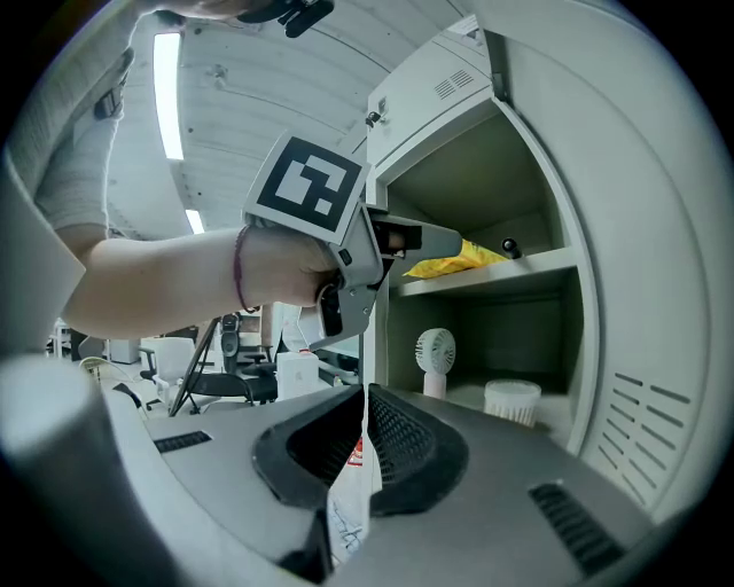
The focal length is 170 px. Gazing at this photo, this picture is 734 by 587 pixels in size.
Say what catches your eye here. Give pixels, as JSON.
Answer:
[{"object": "thin white wrapper", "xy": [349, 507]}]

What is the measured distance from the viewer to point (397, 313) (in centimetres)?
33.2

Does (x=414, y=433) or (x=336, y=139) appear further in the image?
(x=336, y=139)

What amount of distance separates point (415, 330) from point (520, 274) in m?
0.24

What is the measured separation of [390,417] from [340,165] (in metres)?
0.15

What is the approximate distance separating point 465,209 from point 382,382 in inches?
18.59

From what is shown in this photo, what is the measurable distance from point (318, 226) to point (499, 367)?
0.59 m

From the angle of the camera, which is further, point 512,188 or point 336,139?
point 336,139

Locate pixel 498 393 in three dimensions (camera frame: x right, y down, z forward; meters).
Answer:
(0.125, 0.093, 0.130)

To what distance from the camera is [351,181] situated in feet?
0.33

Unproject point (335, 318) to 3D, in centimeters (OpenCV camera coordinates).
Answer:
(-2.7, 1.8, 14.6)

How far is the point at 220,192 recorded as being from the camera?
1825 millimetres

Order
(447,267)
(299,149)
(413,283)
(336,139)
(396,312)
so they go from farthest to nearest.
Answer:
(336,139) → (396,312) → (413,283) → (447,267) → (299,149)

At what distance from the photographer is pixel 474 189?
0.33 meters

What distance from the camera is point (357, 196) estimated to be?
10.2 cm

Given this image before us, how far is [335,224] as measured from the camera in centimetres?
10.1

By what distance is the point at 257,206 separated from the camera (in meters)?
0.08

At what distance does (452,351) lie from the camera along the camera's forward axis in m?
0.22
